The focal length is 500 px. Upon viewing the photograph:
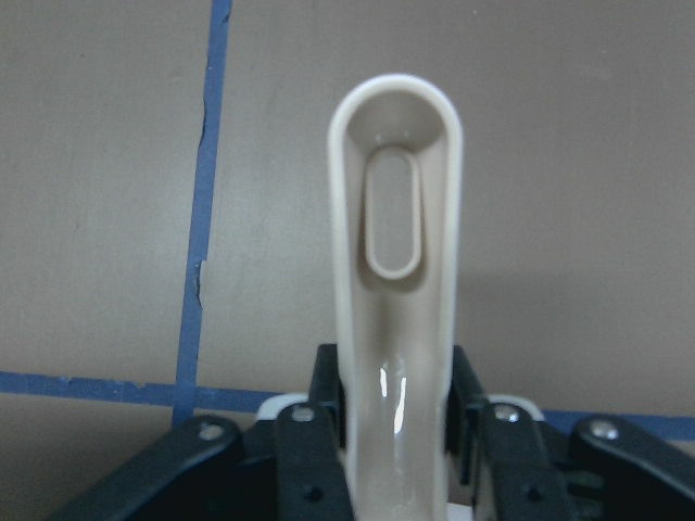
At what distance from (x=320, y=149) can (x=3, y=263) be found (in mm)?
176

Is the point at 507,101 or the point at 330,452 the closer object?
the point at 330,452

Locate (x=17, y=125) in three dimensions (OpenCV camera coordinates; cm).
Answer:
(-18.6, -7.5, 27.9)

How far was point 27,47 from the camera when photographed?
288 millimetres

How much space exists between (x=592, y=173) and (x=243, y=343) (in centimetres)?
18.1

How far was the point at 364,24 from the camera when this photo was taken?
0.264 m

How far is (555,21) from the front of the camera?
250 mm

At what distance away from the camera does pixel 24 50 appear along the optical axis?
288 millimetres

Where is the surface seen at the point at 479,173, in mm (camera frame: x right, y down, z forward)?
(60, -41, 239)

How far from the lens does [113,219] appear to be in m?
0.258

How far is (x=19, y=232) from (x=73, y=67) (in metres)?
0.097

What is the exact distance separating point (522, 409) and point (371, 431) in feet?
0.200

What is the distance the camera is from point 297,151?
0.831 feet

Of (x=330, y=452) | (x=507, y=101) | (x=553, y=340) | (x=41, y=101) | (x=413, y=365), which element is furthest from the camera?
(x=41, y=101)

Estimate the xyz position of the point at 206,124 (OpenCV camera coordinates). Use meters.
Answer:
(-0.076, -0.071, 0.263)

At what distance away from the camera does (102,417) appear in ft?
0.777

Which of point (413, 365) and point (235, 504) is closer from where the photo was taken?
point (235, 504)

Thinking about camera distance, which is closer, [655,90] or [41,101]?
[655,90]

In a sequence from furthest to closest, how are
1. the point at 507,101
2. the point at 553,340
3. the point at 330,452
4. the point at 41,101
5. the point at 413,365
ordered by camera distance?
the point at 41,101 > the point at 507,101 > the point at 553,340 > the point at 413,365 > the point at 330,452

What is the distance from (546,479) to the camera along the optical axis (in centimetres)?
8.3

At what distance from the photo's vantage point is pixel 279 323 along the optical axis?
23.5cm

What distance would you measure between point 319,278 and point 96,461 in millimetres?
134

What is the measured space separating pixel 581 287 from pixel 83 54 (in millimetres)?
290
